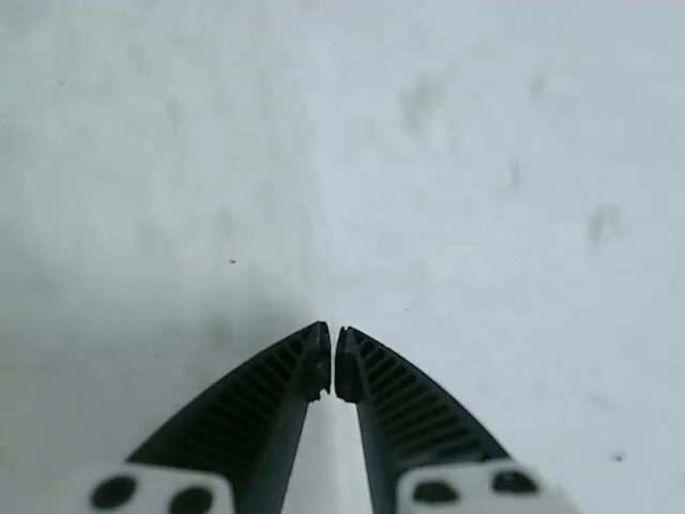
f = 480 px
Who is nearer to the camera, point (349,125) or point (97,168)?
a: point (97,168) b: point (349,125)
a: point (97,168)
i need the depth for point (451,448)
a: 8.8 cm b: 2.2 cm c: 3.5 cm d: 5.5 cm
a: 8.8 cm
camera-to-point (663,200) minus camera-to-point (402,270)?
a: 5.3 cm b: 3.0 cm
b: 3.0 cm
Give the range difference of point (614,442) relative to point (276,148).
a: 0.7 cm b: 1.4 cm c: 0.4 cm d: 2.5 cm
d: 2.5 cm
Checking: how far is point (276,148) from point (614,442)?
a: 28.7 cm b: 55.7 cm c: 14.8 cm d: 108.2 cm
c: 14.8 cm
